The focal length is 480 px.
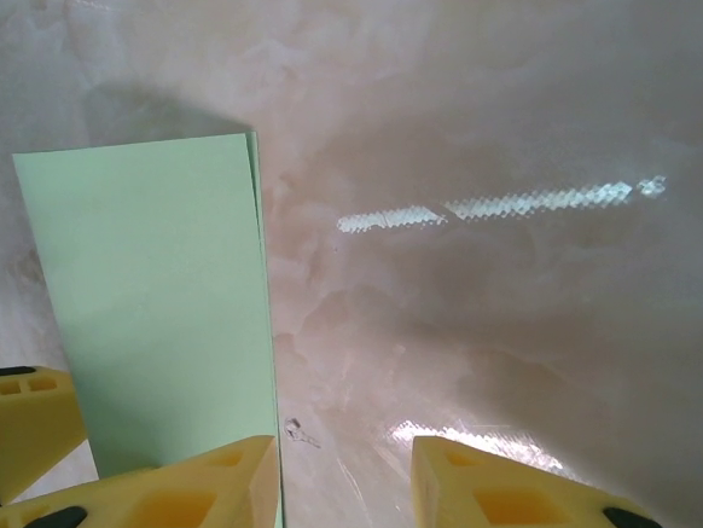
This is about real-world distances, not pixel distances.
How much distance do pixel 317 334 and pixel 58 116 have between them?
0.148 meters

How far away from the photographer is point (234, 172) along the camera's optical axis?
0.438 ft

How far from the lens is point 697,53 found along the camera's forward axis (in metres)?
0.071

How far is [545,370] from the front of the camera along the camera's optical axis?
0.092m

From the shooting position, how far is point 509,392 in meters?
0.098

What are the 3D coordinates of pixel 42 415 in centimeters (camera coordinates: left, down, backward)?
(12.1, 5.9, -18.0)

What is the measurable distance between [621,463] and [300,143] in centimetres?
9.7

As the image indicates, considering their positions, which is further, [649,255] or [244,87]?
[244,87]

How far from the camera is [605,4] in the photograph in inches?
3.02

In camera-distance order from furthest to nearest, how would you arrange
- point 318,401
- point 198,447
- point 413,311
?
1. point 198,447
2. point 318,401
3. point 413,311

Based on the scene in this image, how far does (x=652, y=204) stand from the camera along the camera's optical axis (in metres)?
0.077

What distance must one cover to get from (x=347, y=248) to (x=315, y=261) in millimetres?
11

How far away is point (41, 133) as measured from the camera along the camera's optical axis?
0.201 m

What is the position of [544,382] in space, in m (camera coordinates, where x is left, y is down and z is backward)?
(-0.038, 0.023, -0.093)

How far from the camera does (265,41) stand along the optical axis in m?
0.119

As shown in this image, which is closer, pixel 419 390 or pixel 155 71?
pixel 419 390

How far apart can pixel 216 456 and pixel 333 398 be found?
0.171 feet

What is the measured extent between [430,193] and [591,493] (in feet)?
0.199

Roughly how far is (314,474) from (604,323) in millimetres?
93

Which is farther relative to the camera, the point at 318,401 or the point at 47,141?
the point at 47,141

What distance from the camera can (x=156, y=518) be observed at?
69 millimetres

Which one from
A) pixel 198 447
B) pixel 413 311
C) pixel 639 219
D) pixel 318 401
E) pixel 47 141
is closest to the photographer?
pixel 639 219

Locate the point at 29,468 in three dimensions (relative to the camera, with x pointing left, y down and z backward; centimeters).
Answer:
(12.8, 8.1, -18.2)
